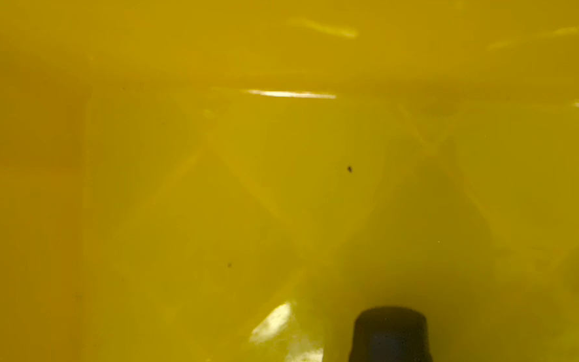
As the crow flies, the glossy bin floor at pixel (254, 195) to the spot at (482, 147) is 5.1 cm.
As far as I can tell, the spot at (198, 347) is 10.6 cm from the camera.
The actual distance between the spot at (289, 76) and the spot at (140, 349) is close to 6.7 cm.
Of the pair the spot at (482, 147) and the spot at (140, 349), the one farther out is the spot at (140, 349).
From the viewpoint of this photo, the glossy bin floor at pixel (254, 195) is 10.1 cm away.
The estimated depth of the spot at (74, 80) from the camera is 10.5 cm.
The spot at (574, 176) sits 8.2 cm from the camera.
